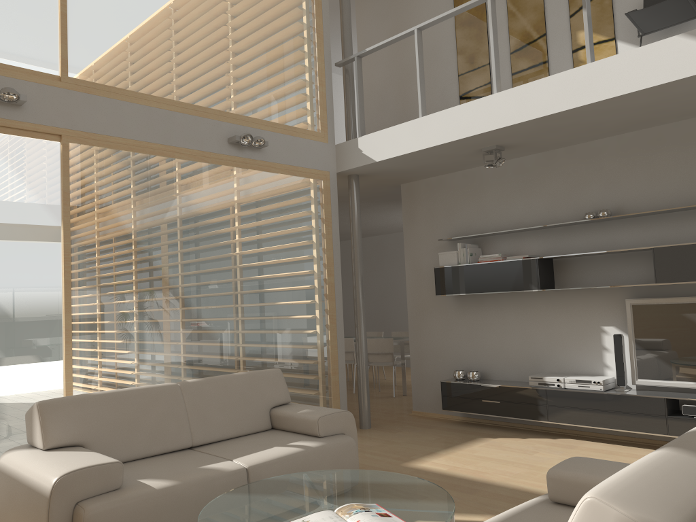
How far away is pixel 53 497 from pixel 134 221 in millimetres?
2394

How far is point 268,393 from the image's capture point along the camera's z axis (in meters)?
4.45

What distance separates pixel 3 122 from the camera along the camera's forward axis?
4152mm

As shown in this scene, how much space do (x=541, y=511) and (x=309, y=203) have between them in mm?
4102

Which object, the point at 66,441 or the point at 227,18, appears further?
the point at 227,18

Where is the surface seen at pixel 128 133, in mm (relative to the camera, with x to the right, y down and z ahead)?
(-1739, -1011, 4782)

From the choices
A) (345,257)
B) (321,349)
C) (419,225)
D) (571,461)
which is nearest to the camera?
(571,461)

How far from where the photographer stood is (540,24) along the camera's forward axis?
5.91 meters

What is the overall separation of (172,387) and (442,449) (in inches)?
98.9

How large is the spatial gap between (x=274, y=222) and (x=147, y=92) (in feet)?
5.25

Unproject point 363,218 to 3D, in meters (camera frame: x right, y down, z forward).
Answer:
(0.26, -0.70, 9.92)

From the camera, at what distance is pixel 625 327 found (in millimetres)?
5298

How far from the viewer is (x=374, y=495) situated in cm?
297

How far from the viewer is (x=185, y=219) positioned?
5.08m

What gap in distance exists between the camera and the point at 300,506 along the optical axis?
285 cm

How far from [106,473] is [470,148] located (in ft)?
13.4

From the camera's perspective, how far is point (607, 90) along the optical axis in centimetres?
435

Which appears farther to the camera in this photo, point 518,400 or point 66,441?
point 518,400

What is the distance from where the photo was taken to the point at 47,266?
4.30 metres

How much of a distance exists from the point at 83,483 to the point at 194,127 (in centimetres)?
318

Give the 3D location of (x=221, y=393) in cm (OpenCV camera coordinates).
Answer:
(-88, 93, 420)

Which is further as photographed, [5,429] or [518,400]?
[518,400]

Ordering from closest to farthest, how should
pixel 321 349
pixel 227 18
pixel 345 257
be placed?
1. pixel 227 18
2. pixel 321 349
3. pixel 345 257
